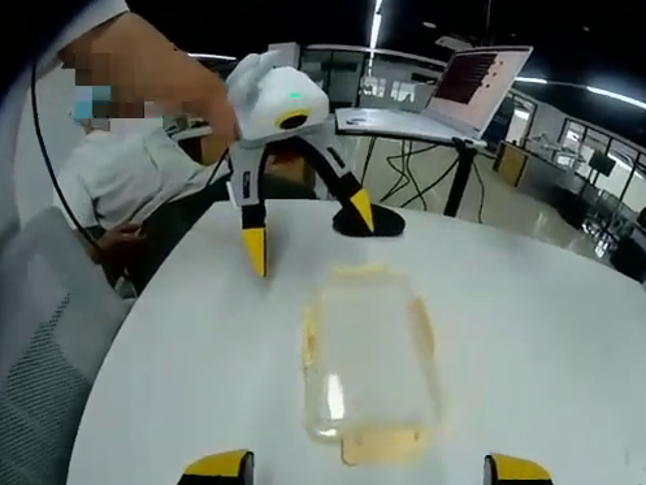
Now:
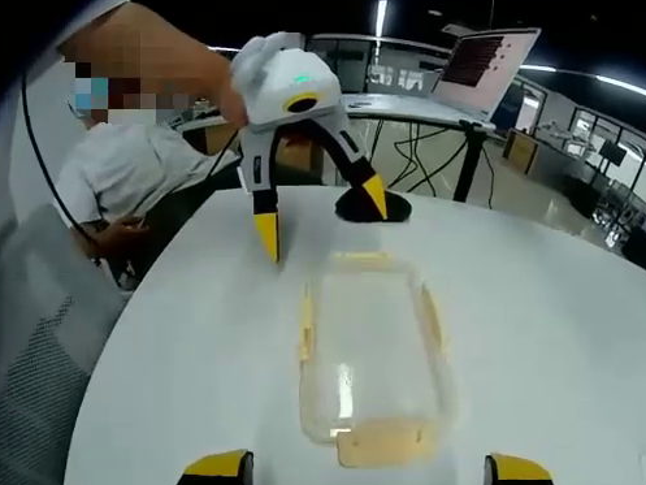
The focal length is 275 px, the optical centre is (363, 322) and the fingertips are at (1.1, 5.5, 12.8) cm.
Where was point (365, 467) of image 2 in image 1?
[367, 464]
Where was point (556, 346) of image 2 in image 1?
[545, 353]
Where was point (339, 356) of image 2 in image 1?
[338, 363]
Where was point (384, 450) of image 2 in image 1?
[384, 448]
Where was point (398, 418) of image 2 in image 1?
[396, 418]
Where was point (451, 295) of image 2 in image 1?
[444, 304]
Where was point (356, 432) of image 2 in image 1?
[358, 432]
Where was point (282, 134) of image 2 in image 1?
[271, 151]
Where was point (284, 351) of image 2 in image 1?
[280, 358]
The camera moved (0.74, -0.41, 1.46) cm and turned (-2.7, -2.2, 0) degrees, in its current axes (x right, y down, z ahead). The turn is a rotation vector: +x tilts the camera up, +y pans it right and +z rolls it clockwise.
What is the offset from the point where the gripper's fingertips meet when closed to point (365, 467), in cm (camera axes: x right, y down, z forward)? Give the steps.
Same point in image 1: (367, 464)
Lens distortion: noticeable, but triangulation still works here
Without the rotation = (367, 464) rotated by (2.7, 2.2, 0) degrees = (377, 448)
Disparity in y = 448 - 467 = -19 px
Pixels from centre = 448 - 322 = 126 px
Depth = (focal length * move down - pixels from centre * move ahead) / disparity = (275 * (-0.41) - 126 * 1.46) / (-19) = (-112.75 - 183.96) / (-19) = -296.71 / (-19) = 15.6 cm
Right of the camera ~ 0.2 cm
Down from the camera ~ 9.2 cm
Offset = (right, down, depth) - fingertips = (0.2, 9.2, 15.6) - (1.1, 5.5, 12.8) = (-0.9, 3.7, 2.8) cm
Would the fingertips close on that exact spot? no
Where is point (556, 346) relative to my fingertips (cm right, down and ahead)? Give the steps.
Same point in image 1: (545, 353)
Lens distortion: too large to triangulate
Estimated depth ~ 24.3 cm
Right of the camera ~ 21.0 cm
Down from the camera ~ 2.6 cm
Offset = (right, down, depth) - fingertips = (21.0, 2.6, 24.3) - (1.1, 5.5, 12.8) = (19.9, -2.9, 11.5) cm
Would the fingertips close on that exact spot? no
